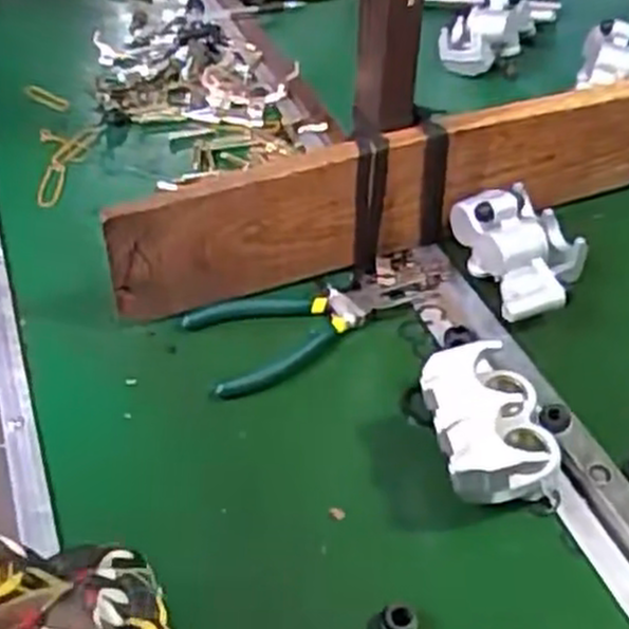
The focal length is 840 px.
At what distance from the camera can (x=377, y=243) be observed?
0.581 m

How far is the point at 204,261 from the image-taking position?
1.722ft

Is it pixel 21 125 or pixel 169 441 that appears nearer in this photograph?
pixel 169 441

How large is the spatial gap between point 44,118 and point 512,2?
0.439 m

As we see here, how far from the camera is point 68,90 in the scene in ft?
2.523

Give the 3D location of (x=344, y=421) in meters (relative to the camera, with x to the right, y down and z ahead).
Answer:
(0.017, 0.062, 0.489)

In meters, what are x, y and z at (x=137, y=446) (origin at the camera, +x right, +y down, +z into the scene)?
(-0.100, 0.074, 0.473)

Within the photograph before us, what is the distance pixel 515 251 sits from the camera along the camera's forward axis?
0.533 metres

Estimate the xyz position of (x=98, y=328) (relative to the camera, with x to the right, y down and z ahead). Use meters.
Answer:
(-0.140, 0.009, 0.542)

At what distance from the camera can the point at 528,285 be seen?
533mm

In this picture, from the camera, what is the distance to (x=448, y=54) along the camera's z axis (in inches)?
30.95

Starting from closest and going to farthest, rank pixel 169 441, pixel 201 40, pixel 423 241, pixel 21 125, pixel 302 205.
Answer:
pixel 169 441
pixel 302 205
pixel 423 241
pixel 21 125
pixel 201 40

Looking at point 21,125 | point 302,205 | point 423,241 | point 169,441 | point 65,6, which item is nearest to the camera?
point 169,441

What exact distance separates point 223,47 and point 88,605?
2.173ft

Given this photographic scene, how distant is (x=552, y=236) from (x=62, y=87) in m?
0.475

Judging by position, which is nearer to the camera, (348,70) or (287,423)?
(287,423)

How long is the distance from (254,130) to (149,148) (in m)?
0.090

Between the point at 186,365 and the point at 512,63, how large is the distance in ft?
1.571

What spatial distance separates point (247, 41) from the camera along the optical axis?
83.6 cm

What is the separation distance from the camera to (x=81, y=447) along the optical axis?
47.2cm

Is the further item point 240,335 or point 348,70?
point 348,70

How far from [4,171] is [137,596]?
0.473 m

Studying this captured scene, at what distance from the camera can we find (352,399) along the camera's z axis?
0.504 m
